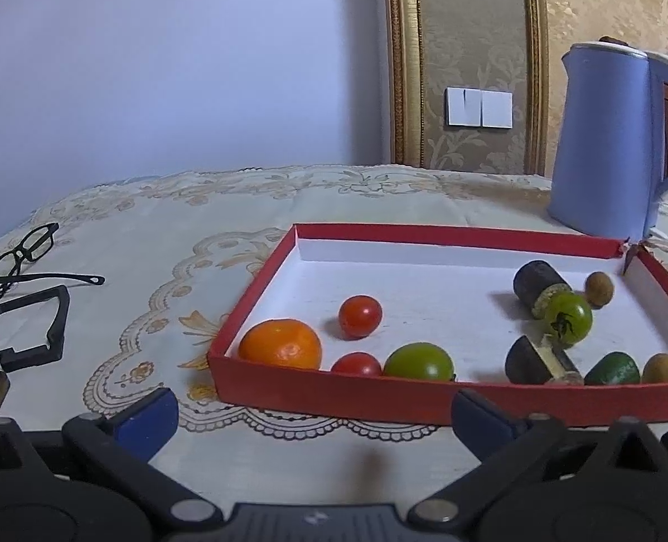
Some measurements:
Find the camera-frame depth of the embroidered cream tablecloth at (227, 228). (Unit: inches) Around 18.3 in
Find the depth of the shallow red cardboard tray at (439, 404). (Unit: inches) Around 7.3 in
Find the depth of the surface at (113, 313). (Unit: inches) Around 12.0 in
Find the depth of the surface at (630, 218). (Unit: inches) Around 15.8 in
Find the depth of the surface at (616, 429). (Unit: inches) Around 3.1 in
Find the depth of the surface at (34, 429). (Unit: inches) Around 7.3 in
